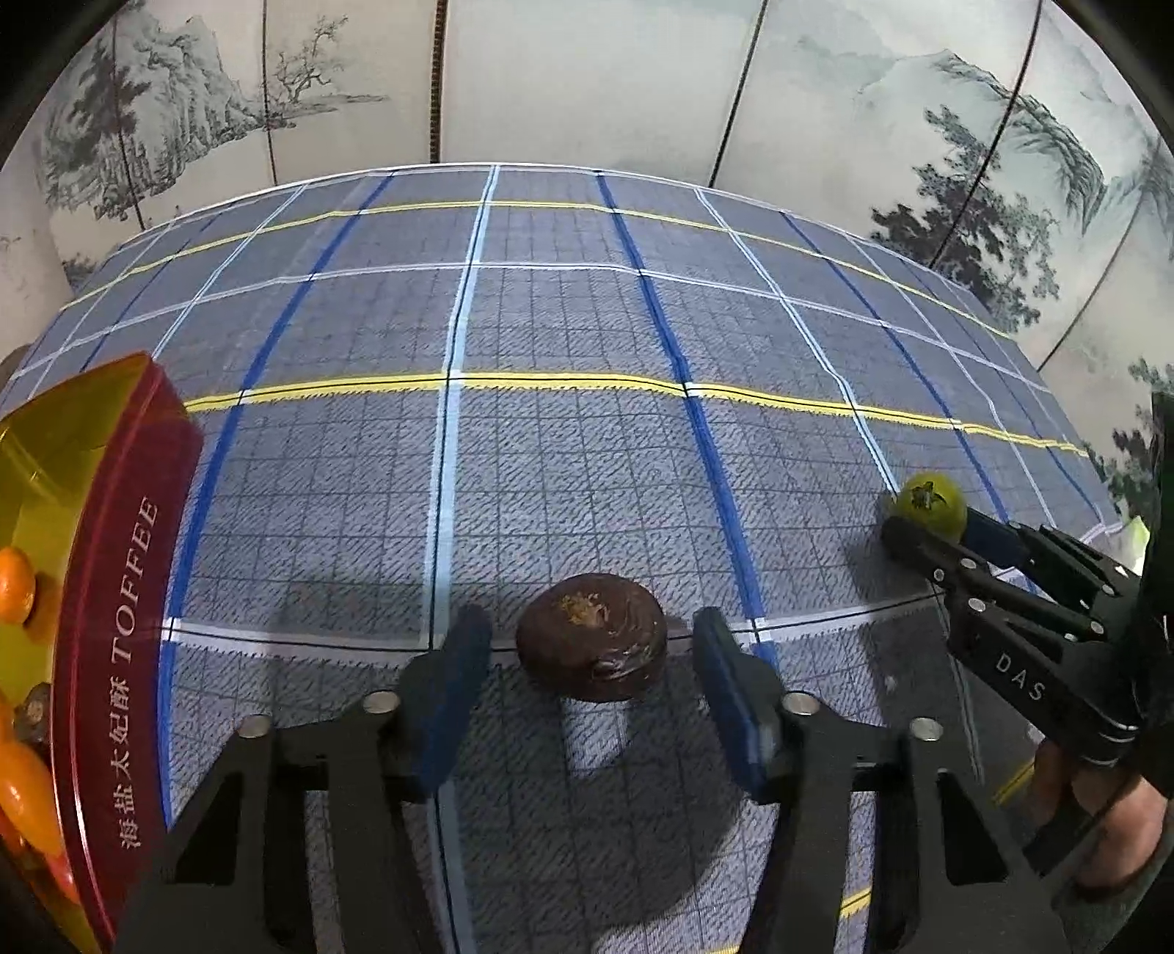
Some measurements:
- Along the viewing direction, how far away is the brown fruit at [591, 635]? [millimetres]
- 106mm
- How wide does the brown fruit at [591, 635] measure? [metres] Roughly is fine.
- 0.04m
